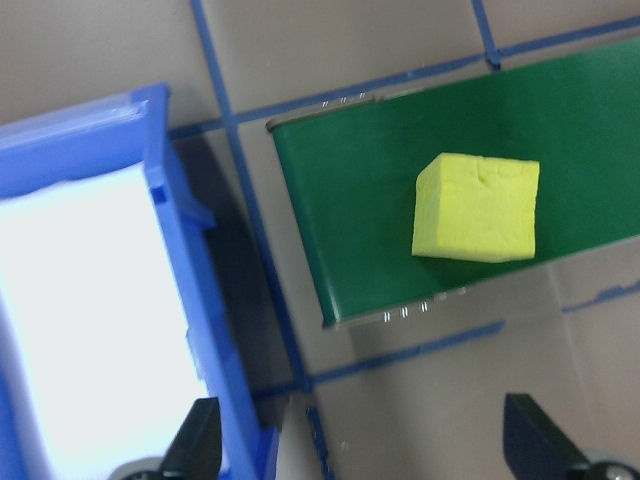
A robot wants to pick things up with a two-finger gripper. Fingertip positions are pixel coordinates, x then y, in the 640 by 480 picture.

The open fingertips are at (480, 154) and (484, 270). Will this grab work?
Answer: Yes

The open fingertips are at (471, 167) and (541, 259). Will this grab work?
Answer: No

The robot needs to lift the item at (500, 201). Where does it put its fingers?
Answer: [[466, 152], [470, 269]]

